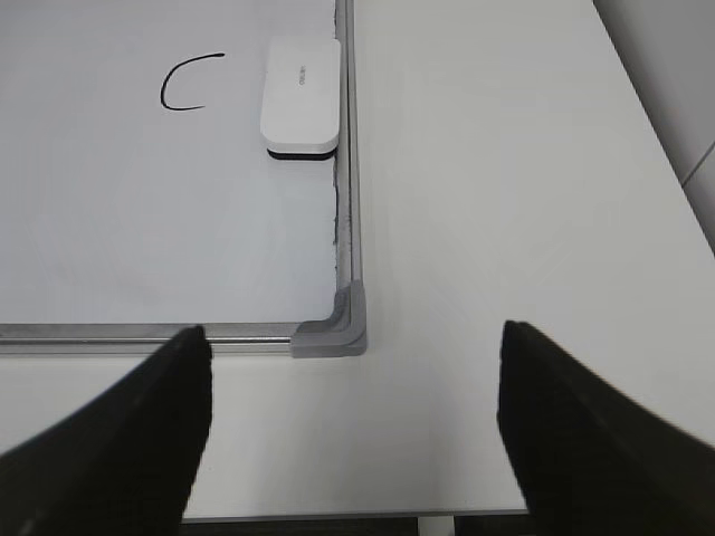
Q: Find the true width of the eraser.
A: A gripper closing on the eraser needs an opening of about 2.4 inches.
